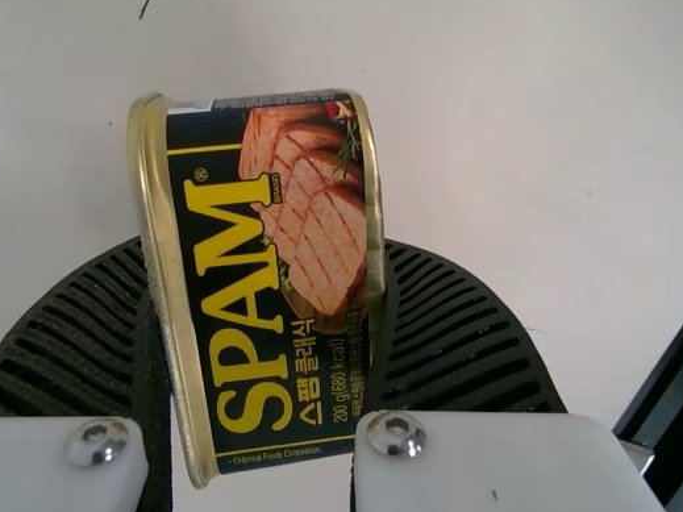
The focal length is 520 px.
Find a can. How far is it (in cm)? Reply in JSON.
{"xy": [258, 188], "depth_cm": 10.1}
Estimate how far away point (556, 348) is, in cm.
24.4
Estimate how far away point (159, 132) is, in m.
0.098
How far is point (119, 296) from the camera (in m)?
0.105
